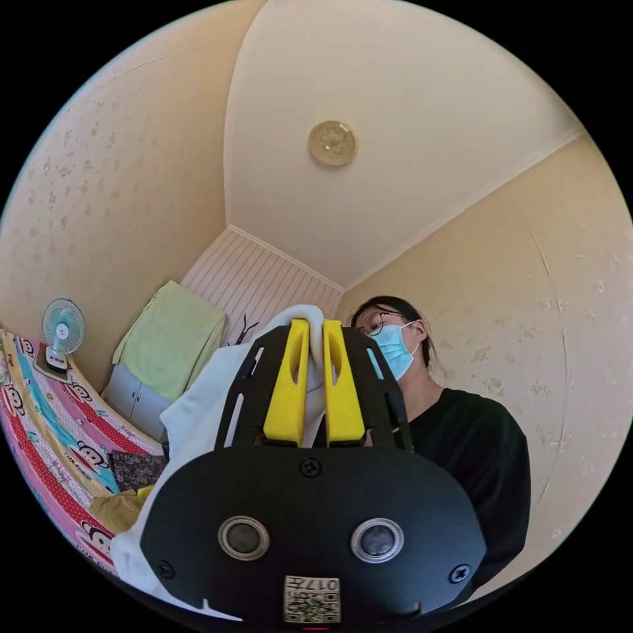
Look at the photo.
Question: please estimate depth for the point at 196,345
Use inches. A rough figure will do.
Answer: Approximately 69 inches.

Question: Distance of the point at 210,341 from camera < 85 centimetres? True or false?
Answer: False

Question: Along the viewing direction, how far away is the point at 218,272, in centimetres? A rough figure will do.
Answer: Depth: 225 centimetres.

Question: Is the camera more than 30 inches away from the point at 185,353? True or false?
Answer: True

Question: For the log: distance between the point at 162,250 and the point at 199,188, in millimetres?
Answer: Just about 771 millimetres.

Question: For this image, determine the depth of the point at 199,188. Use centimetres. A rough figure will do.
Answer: Maybe 143 centimetres.

